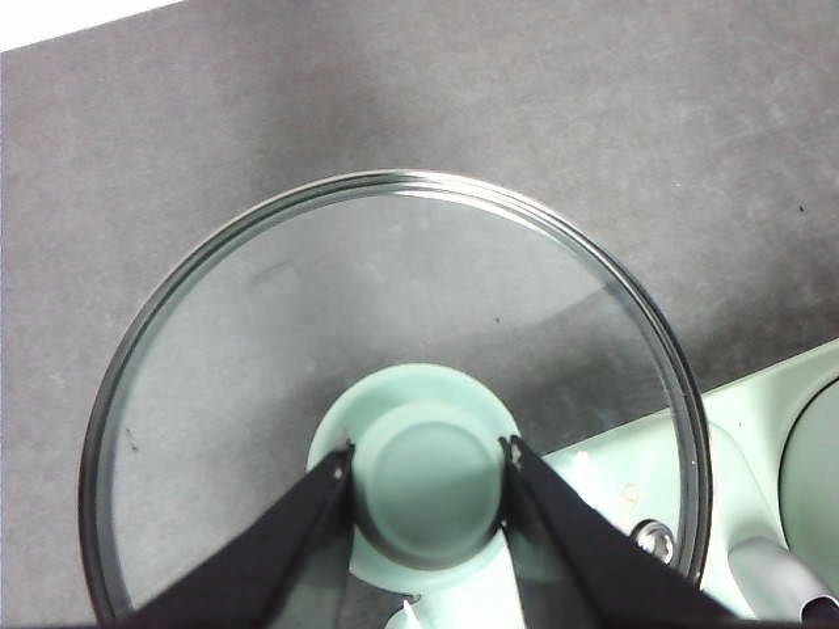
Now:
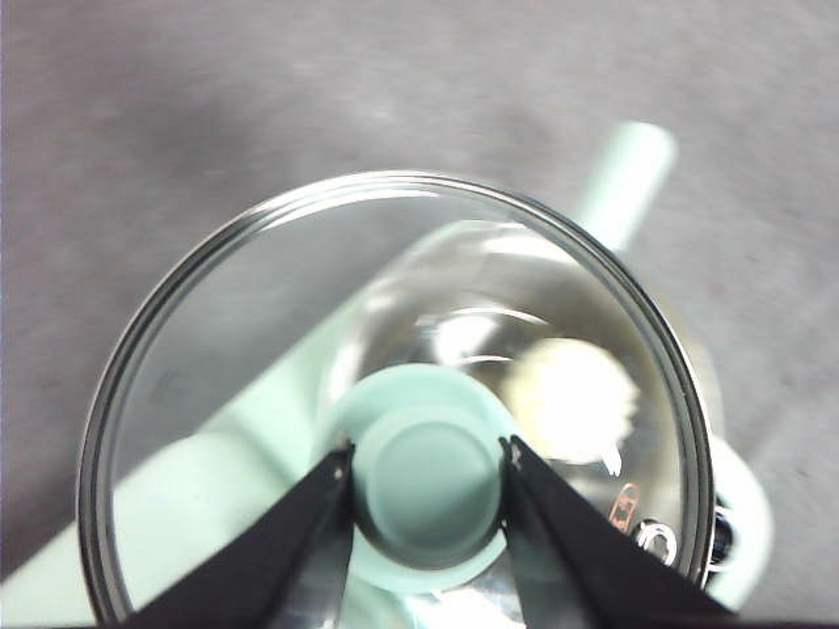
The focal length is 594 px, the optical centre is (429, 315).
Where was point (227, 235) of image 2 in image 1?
moved
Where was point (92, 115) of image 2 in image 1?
[589, 103]
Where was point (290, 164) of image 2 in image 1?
[747, 198]
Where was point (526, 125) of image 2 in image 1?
out of view
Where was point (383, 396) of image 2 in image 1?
moved
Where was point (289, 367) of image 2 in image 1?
[754, 387]
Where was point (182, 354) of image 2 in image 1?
[609, 335]
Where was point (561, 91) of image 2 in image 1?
out of view
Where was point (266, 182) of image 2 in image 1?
[722, 208]
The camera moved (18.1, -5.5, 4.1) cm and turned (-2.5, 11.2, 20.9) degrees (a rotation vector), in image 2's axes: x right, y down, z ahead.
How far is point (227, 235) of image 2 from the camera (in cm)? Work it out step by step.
In image 1: it moved, so can't triangulate
Depth ~ 15.0 cm
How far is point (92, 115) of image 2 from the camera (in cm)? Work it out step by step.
In image 1: (589, 103)
Lens distortion: small
Without the rotation = (589, 103) rotated by (2.5, -11.2, -20.9) degrees = (384, 56)
Shift in x = 384 - 92 = 292 px
Pixels from centre = 384 - 429 = -45 px
Depth = (focal length * move right - pixels from centre * move ahead) / shift = (594 * 18.1 - (-45) * 4.1) / 292 = (10751.4 - (-184.5)) / 292 = 10935.9 / 292 = 37.5 cm
